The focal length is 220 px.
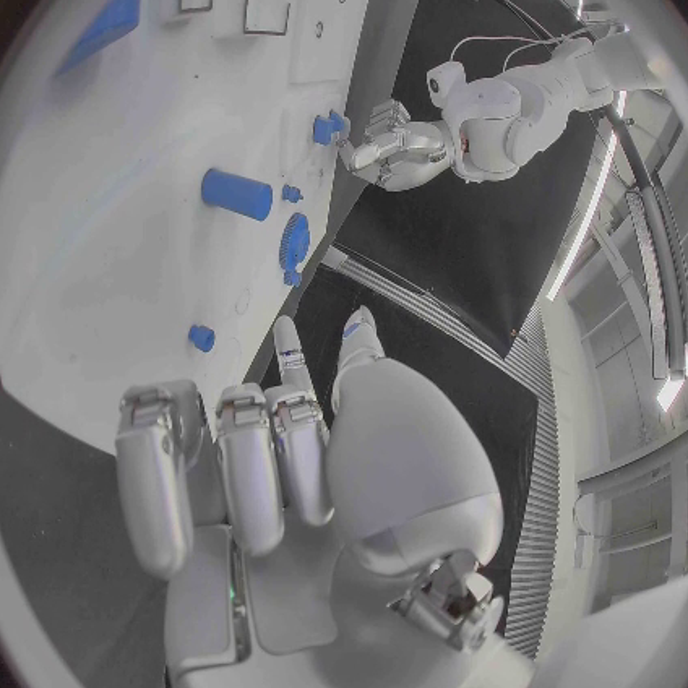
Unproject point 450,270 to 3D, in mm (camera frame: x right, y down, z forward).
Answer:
(533, -305, 1008)

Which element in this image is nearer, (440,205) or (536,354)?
(440,205)

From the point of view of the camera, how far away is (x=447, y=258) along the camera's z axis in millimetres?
983

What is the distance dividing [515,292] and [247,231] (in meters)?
1.22

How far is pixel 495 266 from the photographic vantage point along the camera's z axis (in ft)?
2.92

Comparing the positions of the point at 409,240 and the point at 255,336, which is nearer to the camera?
the point at 255,336

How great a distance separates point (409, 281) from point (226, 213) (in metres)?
1.12

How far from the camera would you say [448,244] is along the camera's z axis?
0.94 meters

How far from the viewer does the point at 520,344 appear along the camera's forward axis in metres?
1.25

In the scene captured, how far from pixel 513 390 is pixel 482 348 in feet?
0.87

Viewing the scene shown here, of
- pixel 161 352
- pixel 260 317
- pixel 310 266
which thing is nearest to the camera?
pixel 161 352

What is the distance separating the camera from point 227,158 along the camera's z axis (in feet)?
0.35

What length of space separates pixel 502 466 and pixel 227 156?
1.22m

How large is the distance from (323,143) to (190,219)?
167mm

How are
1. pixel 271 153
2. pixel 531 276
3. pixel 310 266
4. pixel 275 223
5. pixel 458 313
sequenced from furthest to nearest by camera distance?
pixel 458 313, pixel 531 276, pixel 310 266, pixel 275 223, pixel 271 153

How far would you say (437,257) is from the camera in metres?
1.00

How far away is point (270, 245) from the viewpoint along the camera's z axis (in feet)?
0.72

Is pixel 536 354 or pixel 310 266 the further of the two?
pixel 536 354

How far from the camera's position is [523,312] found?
0.94 meters

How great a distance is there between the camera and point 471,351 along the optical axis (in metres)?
1.02

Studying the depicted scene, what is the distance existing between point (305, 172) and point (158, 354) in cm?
22.4

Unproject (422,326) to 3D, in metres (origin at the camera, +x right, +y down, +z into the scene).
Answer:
(0.373, -0.067, 1.002)

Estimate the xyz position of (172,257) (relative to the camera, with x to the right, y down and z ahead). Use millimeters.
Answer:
(-90, -37, 92)
